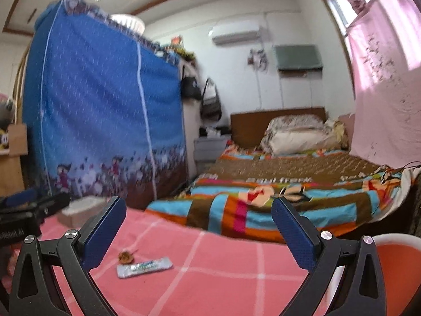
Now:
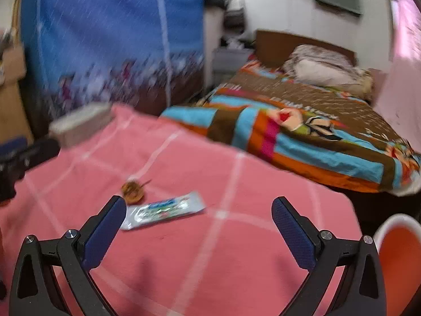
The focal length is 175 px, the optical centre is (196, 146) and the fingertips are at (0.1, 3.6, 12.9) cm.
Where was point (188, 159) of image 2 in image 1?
[164, 238]
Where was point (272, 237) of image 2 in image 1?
[219, 280]
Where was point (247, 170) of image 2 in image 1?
[205, 241]
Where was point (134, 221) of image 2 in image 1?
[127, 273]
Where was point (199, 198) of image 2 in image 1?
[169, 260]
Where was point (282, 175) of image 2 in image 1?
[234, 242]
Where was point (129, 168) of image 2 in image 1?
[123, 244]
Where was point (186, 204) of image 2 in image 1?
[160, 264]
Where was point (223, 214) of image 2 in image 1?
[185, 268]
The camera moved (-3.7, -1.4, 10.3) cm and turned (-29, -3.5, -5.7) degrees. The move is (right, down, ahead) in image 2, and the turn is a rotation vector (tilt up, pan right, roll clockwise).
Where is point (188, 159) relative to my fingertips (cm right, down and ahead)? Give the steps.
Same point in image 1: (164, 238)
Lens distortion: too large to triangulate
Estimated depth ≈ 22.2 cm
Right of the camera = (x - centre x) * depth / focal length = (188 - 196) * 22.2 / 175 = -1.0 cm
Down from the camera = (y - centre y) * depth / focal length = (159 - 146) * 22.2 / 175 = 1.6 cm
From the fingertips = (right, down, depth) - fingertips = (-1.0, 1.6, 22.2) - (0.1, 3.6, 12.9) = (-1.1, -2.0, 9.3) cm
Between the fingers? no
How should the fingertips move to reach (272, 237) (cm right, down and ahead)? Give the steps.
Same point in image 1: (219, 280)
Lens distortion: too large to triangulate
Estimated depth ≈ 12.9 cm
Right of the camera ≈ 6.7 cm
Down from the camera ≈ 8.0 cm
From the fingertips = (right, down, depth) - fingertips = (6.7, 8.0, 12.9) - (0.1, 3.6, 12.9) = (6.6, 4.4, 0.0) cm
Between the fingers? no
